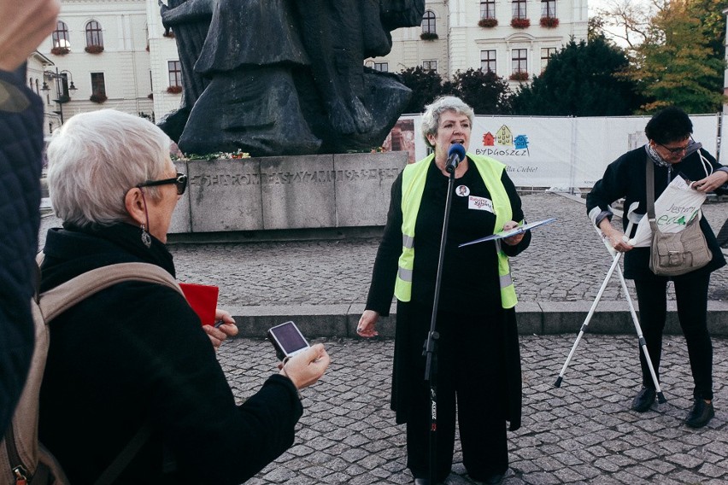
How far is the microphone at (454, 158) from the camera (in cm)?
317.1
